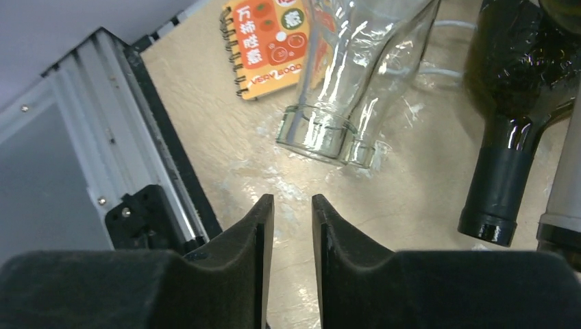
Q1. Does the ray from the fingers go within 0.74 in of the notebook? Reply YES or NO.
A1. NO

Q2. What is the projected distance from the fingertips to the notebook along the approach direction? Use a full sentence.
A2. Counting only the direction the gripper points, the notebook is ahead of the jaw tips by 7.9 in.

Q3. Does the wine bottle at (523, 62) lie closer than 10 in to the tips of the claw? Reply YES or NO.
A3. YES

